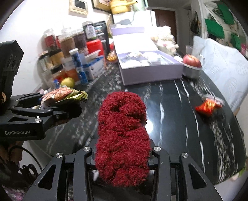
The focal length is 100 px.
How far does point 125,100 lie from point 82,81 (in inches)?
11.65

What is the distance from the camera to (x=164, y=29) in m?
0.330

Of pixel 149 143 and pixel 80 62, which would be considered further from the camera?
pixel 80 62

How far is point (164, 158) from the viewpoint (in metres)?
0.063

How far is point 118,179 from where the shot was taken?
0.053 meters

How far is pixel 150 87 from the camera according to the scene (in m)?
0.268

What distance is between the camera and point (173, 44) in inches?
15.00

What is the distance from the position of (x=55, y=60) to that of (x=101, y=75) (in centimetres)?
25.4

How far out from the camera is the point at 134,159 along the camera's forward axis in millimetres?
61

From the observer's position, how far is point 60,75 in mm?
319

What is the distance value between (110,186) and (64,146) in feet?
0.412

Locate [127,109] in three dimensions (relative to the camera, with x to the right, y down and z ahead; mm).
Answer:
(5, 4, 94)

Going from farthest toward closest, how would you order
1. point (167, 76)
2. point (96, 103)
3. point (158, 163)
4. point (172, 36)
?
point (172, 36) > point (167, 76) > point (96, 103) > point (158, 163)

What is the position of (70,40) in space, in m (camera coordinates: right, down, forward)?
(-0.200, -0.256, 0.266)

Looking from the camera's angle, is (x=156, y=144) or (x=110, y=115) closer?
(x=110, y=115)

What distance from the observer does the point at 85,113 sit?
0.750 feet

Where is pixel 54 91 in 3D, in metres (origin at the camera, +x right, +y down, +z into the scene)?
(-0.091, -0.019, 0.103)

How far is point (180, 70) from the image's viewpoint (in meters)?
0.272

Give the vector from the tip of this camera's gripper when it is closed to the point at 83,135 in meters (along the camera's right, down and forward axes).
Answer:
(-0.083, 0.026, 0.052)

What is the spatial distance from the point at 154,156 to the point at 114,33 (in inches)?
25.91

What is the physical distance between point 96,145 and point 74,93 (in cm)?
6.3

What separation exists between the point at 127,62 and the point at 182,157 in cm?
38.7

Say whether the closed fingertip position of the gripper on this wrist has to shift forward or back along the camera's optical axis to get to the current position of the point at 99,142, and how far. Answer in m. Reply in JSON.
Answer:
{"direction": "back", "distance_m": 0.055}

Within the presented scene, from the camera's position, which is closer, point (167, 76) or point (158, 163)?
point (158, 163)

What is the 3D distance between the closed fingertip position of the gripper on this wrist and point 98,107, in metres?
0.127

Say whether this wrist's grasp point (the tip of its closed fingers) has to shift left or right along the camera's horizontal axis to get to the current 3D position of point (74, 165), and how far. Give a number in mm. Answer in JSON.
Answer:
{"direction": "left", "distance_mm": 36}

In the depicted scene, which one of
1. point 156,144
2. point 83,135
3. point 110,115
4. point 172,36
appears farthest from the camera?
point 172,36
